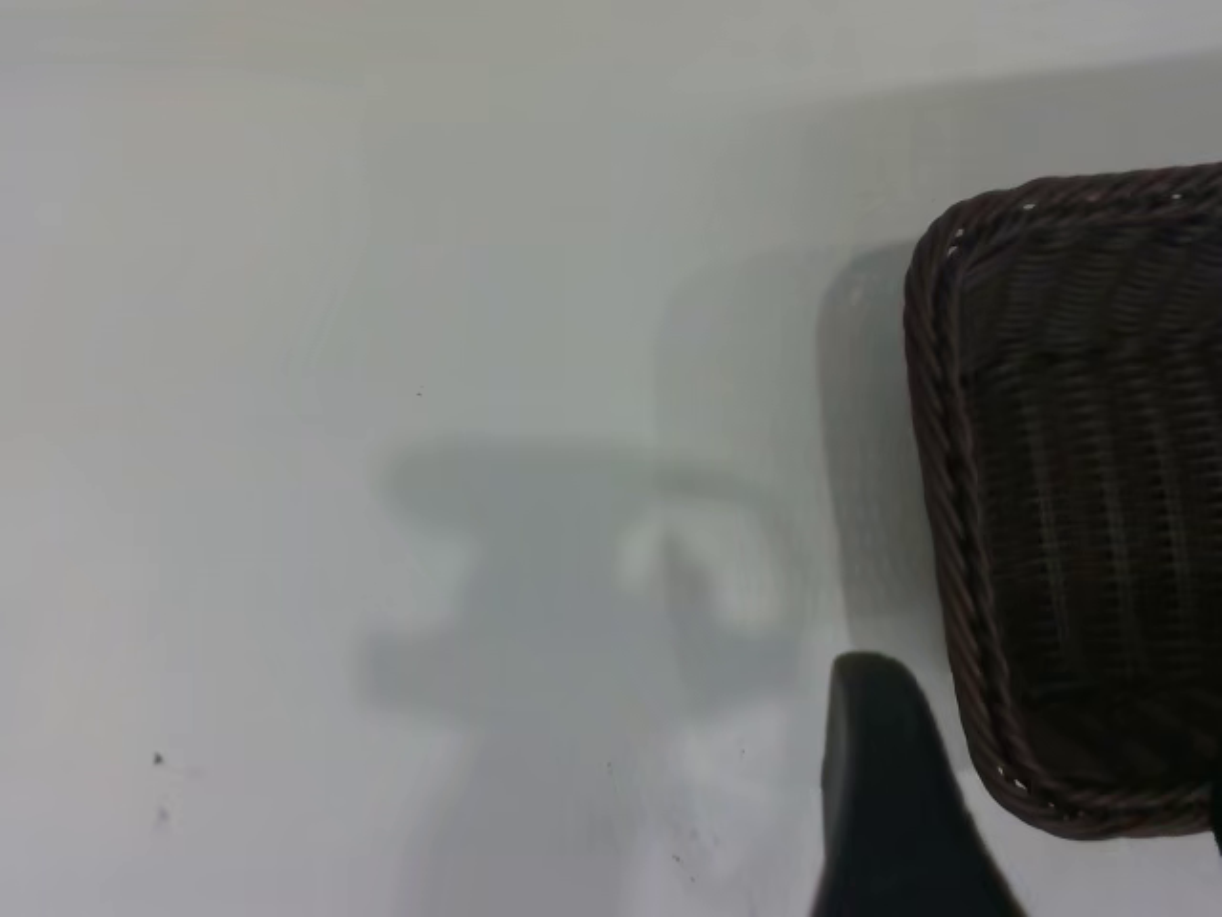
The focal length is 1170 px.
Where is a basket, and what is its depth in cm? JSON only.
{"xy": [1062, 310], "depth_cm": 42.5}
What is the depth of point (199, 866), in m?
0.434
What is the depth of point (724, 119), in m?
0.464
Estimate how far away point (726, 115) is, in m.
0.464
